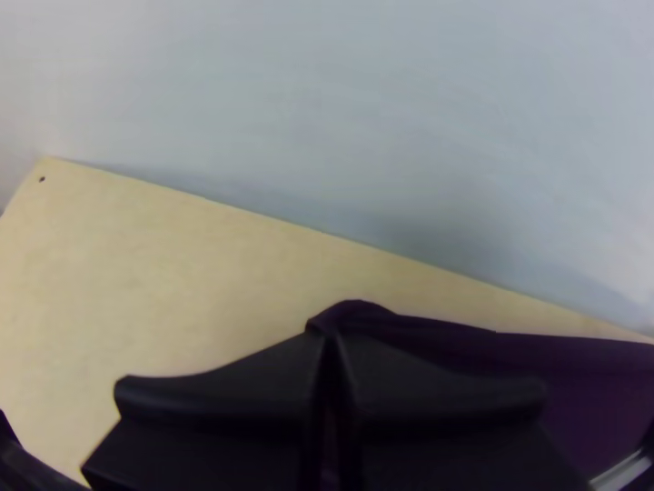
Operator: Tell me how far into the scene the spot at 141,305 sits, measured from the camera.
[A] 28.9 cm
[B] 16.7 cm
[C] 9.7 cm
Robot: [B] 16.7 cm
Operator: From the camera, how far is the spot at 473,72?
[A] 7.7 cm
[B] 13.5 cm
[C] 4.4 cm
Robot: [B] 13.5 cm
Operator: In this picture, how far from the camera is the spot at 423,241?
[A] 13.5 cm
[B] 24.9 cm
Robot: [B] 24.9 cm
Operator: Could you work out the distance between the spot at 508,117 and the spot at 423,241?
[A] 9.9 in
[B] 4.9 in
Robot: [B] 4.9 in
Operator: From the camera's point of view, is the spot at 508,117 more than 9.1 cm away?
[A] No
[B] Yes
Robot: [B] Yes
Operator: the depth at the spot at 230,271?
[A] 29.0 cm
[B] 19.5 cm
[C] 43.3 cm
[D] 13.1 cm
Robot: [B] 19.5 cm
